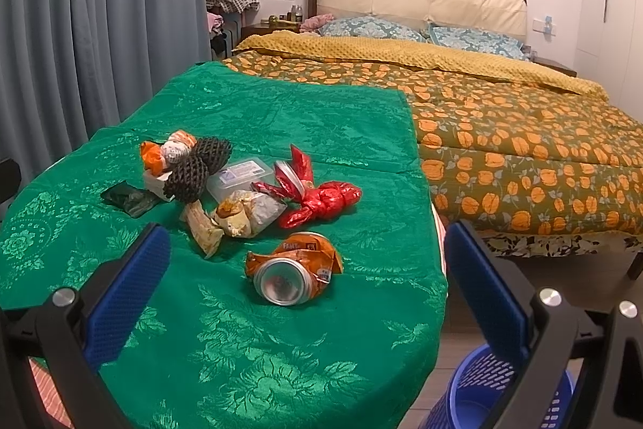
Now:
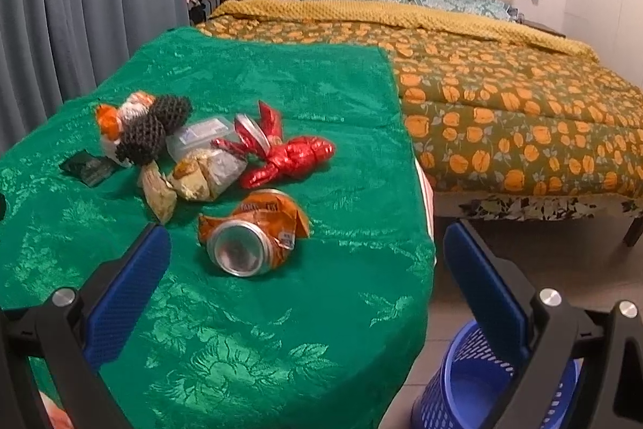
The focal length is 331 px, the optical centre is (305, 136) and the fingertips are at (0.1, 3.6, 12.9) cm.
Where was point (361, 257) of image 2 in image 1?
[385, 290]
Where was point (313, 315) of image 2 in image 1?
[344, 338]
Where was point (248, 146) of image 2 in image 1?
[288, 191]
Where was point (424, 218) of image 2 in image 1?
[438, 258]
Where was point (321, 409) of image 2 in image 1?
[350, 417]
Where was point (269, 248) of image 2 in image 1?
[309, 281]
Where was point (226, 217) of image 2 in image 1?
[271, 255]
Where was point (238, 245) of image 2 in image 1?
[282, 279]
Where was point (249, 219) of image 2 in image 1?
[292, 256]
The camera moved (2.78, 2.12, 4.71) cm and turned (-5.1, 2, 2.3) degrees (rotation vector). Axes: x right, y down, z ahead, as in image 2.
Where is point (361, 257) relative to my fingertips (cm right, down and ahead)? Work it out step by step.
Match in image 1: (385, 290)
Lens distortion: too large to triangulate
Depth by eye ≈ 27.9 cm
Right of the camera ≈ 5.0 cm
Down from the camera ≈ 10.7 cm
From the fingertips = (right, down, depth) − fingertips = (5.0, 10.7, 27.9) − (0.1, 3.6, 12.9) = (4.9, 7.1, 15.0) cm
Is that point where the fingertips would close? no
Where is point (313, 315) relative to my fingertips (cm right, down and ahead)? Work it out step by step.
Match in image 1: (344, 338)
Lens distortion: too large to triangulate
Depth by eye ≈ 23.0 cm
Right of the camera ≈ 0.6 cm
Down from the camera ≈ 13.9 cm
From the fingertips = (right, down, depth) − fingertips = (0.6, 13.9, 23.0) − (0.1, 3.6, 12.9) = (0.5, 10.3, 10.1) cm
Is that point where the fingertips would close? no
